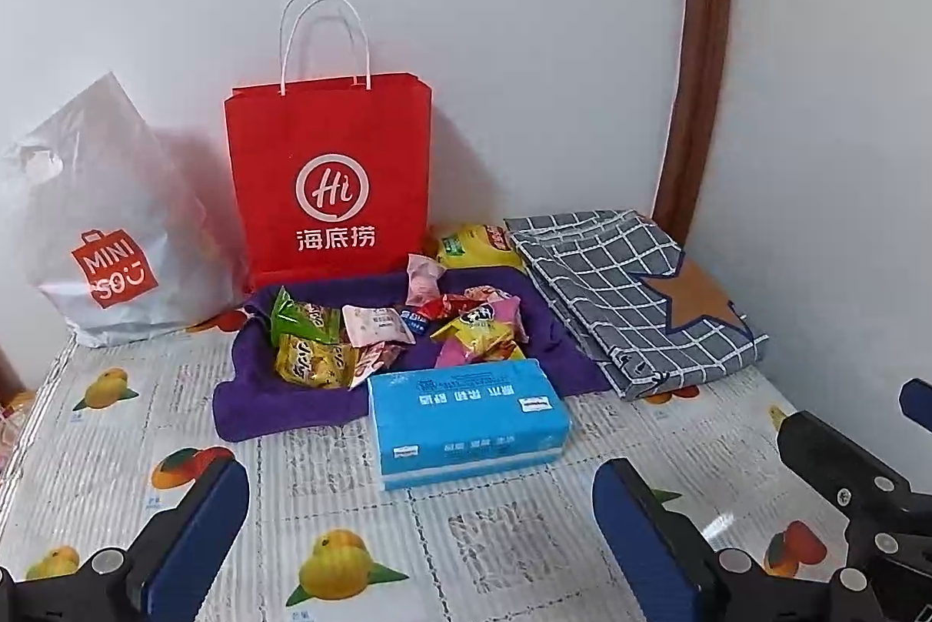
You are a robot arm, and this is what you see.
Question: For the blue tissue pack to end up at the green packet, does it shift right or left?
Answer: Left.

Question: With the blue tissue pack as the goal, is the required motion of the red paper bag located at 328,158 to the left or to the right in the image?
Answer: Right.

Question: To end up at the blue tissue pack, should the purple cloth located at 256,402 be nudged left or right?
Answer: Right.

Question: Would the blue tissue pack be narrow enough for fingers opened to 6 in?
Answer: Yes.

Question: Tell me whether the red paper bag located at 328,158 needs to go down or up in the image to reach the green packet.
Answer: Down.

